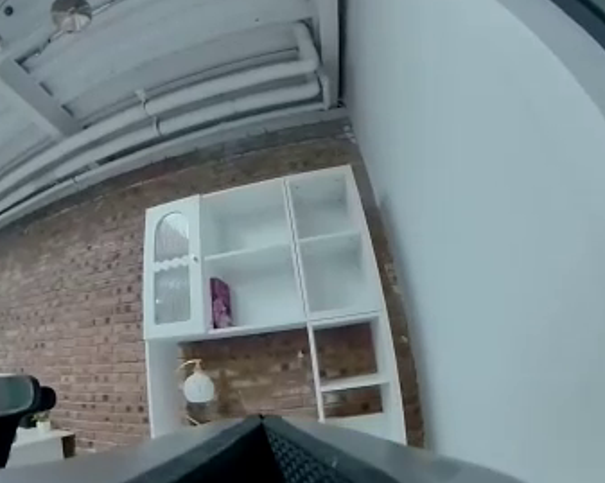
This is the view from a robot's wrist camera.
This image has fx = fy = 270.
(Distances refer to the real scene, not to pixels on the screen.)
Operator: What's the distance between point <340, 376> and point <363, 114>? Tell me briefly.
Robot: Around 140 centimetres.
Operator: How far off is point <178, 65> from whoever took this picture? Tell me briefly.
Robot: It's 157 centimetres away.
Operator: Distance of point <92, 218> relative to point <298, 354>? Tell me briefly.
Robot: Somewhere around 179 centimetres.
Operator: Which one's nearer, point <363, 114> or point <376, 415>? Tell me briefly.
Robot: Point <376, 415>.
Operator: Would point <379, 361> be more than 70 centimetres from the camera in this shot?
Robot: yes
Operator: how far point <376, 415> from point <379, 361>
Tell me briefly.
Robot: About 26 centimetres apart.
